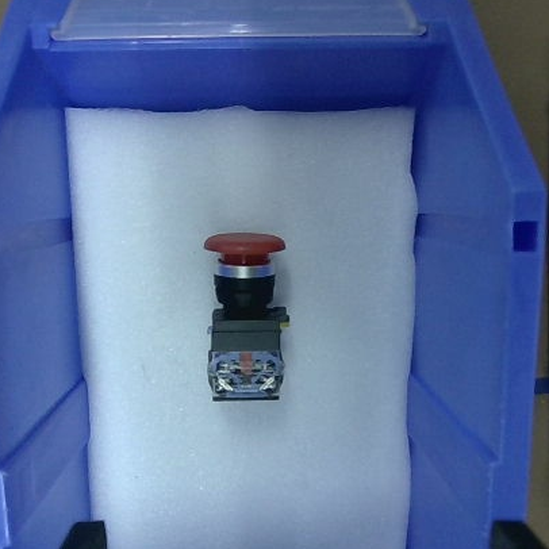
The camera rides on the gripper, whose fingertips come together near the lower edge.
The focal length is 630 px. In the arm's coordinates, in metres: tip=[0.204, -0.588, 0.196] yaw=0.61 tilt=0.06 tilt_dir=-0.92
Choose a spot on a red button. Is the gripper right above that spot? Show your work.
Red button: at (238, 248)
Going straight down, the gripper lands at: (280, 377)
Offset right in the picture: about -0.019 m
Offset up in the picture: about 0.063 m
Picture right, in the arm's axes = (cos(yaw), sin(yaw)) = (cos(0.61), sin(0.61)) = (0.820, 0.573)
Picture up, in the arm's axes = (-sin(yaw), cos(yaw)) = (-0.573, 0.820)
Move = offset right * picture right + offset up * picture up = -0.019 * (0.820, 0.573) + 0.063 * (-0.573, 0.820) = (-0.052, 0.041) m
Goal = tip + move = (0.204, -0.588) + (-0.052, 0.041) = (0.152, -0.547) m
Length of the move = sqrt((-0.052)^2 + 0.041^2) = 0.066 m
Lined up (within 0.02 m)? 0.066 >= 0.02, so no
